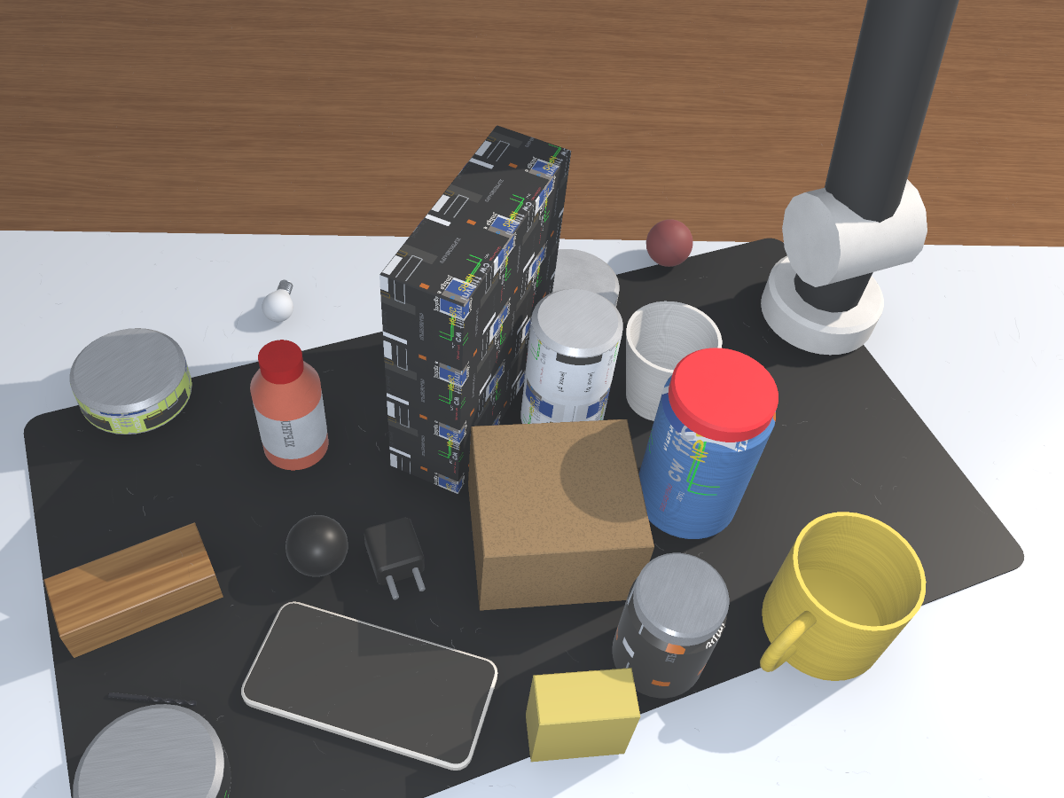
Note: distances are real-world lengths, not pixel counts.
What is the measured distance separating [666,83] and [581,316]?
1.839m

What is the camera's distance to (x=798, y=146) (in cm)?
228.9

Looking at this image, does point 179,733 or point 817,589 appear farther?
point 817,589

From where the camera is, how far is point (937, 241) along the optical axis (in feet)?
6.970

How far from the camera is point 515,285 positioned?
695 millimetres

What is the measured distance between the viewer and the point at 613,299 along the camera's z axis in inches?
33.79

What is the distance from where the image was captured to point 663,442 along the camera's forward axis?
69.0 cm

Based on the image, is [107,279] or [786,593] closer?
[786,593]

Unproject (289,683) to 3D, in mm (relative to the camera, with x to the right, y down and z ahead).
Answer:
(-158, 185, 656)

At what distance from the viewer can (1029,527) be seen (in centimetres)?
78.9

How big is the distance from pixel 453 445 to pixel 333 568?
11.9 cm

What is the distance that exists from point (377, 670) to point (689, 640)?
209 millimetres

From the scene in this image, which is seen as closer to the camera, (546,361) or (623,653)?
(623,653)

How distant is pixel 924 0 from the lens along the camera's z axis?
0.675 metres

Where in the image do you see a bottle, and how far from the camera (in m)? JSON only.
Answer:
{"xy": [289, 407], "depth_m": 0.709}

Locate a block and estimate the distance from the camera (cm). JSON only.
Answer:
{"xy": [131, 590], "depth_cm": 66.0}

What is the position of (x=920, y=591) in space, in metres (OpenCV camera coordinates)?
(0.252, 0.125, 0.652)

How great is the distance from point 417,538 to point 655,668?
0.190 metres

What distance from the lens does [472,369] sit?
2.200 feet
